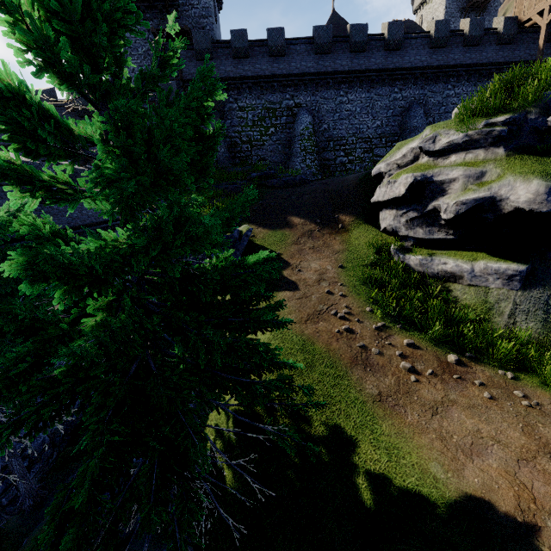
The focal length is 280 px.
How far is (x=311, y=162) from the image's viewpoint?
80.7 feet

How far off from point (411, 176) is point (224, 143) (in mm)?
18782

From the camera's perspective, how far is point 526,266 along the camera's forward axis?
9.04 meters

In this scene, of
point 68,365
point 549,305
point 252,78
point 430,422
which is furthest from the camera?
point 252,78

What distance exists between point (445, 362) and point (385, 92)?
2577 centimetres

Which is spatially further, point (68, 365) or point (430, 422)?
point (430, 422)

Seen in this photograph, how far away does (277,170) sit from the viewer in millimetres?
22125

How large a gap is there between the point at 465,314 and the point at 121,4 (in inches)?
470

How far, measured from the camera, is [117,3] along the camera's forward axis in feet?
11.2

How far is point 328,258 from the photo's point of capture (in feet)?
44.8

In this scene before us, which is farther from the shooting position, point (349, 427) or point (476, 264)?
point (476, 264)

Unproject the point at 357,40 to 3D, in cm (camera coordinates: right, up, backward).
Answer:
(678, 1943, -2273)

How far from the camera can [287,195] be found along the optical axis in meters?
19.1

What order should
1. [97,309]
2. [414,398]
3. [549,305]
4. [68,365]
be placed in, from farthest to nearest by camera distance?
[549,305] > [414,398] > [68,365] > [97,309]

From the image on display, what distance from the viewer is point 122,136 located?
274 centimetres

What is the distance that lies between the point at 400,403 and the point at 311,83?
2651cm

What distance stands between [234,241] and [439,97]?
25.9 metres

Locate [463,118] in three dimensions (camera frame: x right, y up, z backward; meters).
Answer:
(7.04, 5.88, -10.30)

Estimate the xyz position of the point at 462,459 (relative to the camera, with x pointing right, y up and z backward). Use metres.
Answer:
(3.92, -3.85, -5.77)

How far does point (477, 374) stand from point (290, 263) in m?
8.10

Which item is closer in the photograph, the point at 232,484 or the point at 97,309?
the point at 97,309

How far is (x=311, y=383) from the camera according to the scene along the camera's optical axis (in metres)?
7.77

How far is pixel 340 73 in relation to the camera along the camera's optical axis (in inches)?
939
